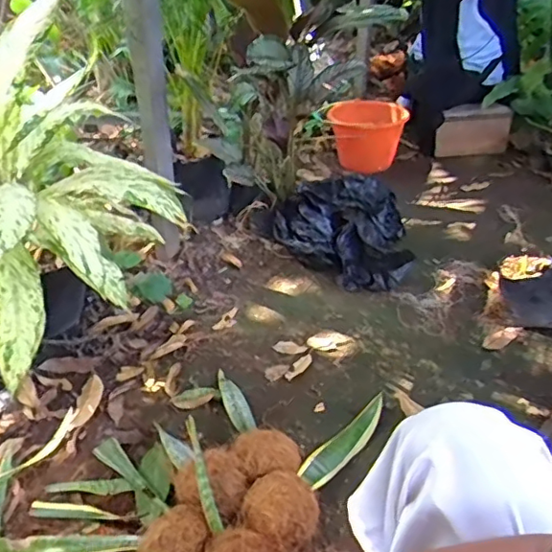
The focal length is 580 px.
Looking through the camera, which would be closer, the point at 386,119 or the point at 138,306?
the point at 138,306

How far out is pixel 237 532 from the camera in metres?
0.848

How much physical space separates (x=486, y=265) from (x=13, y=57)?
1166 mm

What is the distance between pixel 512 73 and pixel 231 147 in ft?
3.432

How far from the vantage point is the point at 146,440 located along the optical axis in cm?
109.1

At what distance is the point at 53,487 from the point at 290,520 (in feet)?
1.470

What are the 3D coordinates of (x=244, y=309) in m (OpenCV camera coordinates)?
(-0.075, 0.080, 1.407)

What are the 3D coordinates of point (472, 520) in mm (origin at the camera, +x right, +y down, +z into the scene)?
(160, 198, 471)

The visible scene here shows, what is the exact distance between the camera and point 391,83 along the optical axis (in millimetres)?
2482

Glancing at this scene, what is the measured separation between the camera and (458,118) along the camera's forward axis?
1.843m

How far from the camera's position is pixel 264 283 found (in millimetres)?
1494

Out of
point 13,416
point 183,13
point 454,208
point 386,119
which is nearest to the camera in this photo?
point 13,416

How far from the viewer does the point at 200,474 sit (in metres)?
0.889

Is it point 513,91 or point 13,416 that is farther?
point 513,91

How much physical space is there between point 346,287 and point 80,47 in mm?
1421

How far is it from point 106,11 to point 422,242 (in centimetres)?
148.2

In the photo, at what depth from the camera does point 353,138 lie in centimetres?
186.7

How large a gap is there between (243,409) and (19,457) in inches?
16.66

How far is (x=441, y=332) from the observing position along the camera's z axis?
49.89 inches

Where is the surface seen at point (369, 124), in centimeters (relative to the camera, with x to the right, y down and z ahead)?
(30.5, -49.5, 188.6)

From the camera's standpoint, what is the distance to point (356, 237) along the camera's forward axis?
1.472 m

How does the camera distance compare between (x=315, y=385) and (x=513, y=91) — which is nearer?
(x=315, y=385)

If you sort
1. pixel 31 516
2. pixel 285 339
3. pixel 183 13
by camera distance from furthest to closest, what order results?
pixel 183 13
pixel 285 339
pixel 31 516
